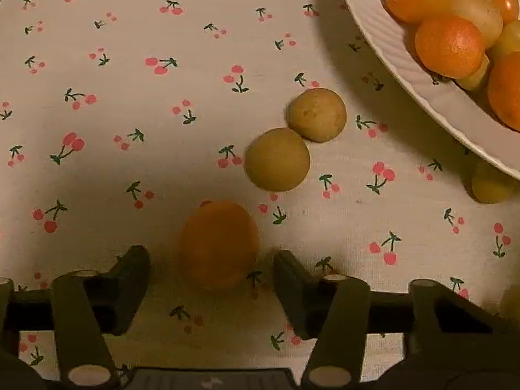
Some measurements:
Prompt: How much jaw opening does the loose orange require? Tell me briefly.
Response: A gripper closing on the loose orange needs an opening of about 3.0 centimeters.

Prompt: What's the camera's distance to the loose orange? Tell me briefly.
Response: Measured from the camera, the loose orange is 14.2 centimeters away.

